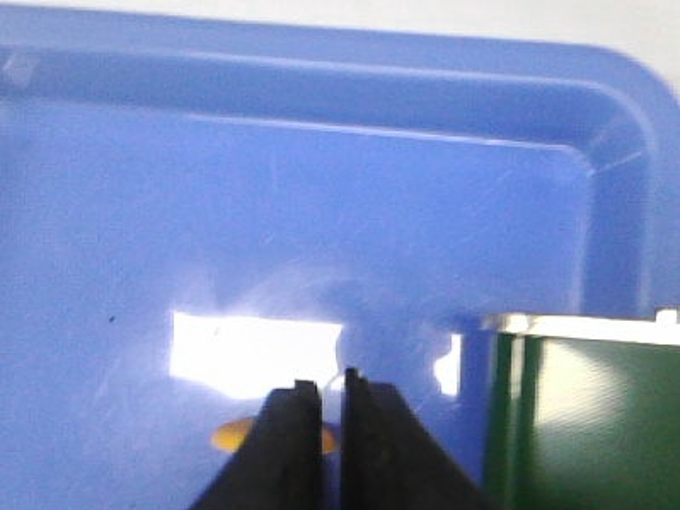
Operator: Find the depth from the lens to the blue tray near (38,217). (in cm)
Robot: 28.4 cm
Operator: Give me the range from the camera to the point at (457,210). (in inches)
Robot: 10.8 in
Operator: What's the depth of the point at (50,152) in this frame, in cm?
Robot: 28.5 cm
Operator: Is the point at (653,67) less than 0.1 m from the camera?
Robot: No
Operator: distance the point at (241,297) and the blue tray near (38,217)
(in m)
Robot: 0.075 m
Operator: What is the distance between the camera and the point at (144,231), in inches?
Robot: 11.1 in
